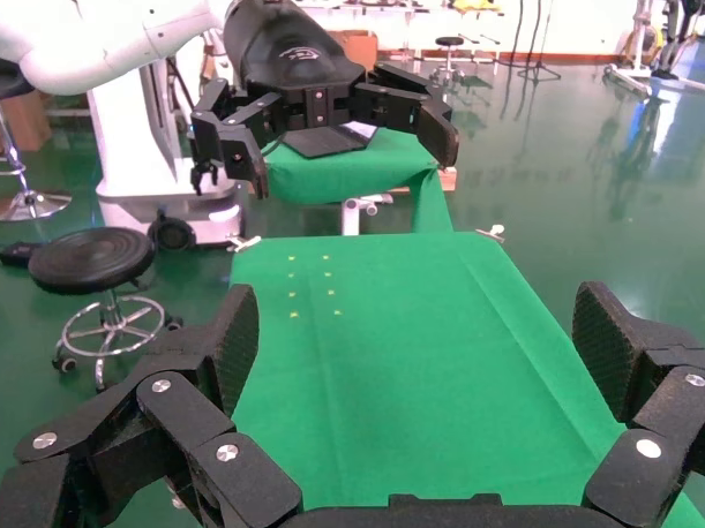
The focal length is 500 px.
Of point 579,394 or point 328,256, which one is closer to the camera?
point 579,394

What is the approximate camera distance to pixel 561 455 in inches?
23.04

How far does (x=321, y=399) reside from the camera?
664 mm

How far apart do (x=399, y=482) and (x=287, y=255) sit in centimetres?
50.9

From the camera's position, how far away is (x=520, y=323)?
79.6cm

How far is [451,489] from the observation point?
21.80 inches

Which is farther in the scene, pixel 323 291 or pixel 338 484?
pixel 323 291

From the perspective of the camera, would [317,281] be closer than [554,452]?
No

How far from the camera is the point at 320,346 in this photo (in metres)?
0.748

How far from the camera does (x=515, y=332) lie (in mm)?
775

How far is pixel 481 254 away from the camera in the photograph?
0.971 metres

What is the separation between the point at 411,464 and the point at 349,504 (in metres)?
0.088

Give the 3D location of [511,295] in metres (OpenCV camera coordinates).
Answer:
(0.276, 0.055, 0.855)

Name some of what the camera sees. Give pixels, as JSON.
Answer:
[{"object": "stool", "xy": [91, 257]}]

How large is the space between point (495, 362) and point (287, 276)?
38.8 centimetres

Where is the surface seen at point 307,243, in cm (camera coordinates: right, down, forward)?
(-8.6, -3.9, 99.8)

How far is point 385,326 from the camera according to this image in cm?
78.7

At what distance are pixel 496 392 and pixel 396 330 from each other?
0.600 feet
